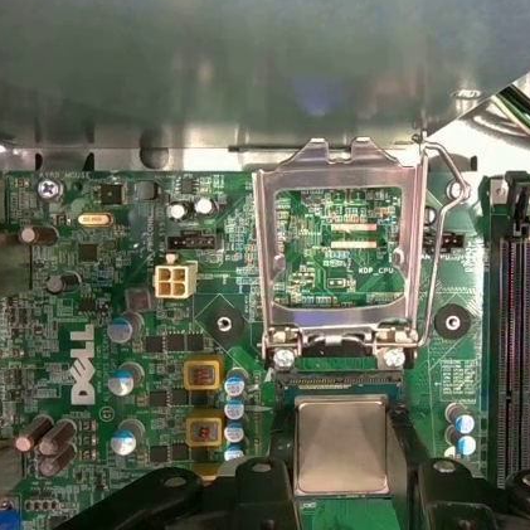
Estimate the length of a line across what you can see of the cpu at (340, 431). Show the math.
True size ≈ 3.0 cm
Opposite edges: (340, 397), (341, 494)
Size in pixels = √((341 − 340)² + (494 − 397)²) = 97 px
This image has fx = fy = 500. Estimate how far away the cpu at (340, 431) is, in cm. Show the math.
Distance = focal length × true size ÷ size in pixels = 500 × 3.0 ÷ 97 = 15.5 cm
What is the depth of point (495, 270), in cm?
16.4
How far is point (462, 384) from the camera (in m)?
0.166
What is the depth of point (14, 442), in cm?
15.8
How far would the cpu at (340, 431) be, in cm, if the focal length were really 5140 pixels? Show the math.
Distance = focal length × true size ÷ size in pixels = 5140 × 3.0 ÷ 97 = 159.0 cm
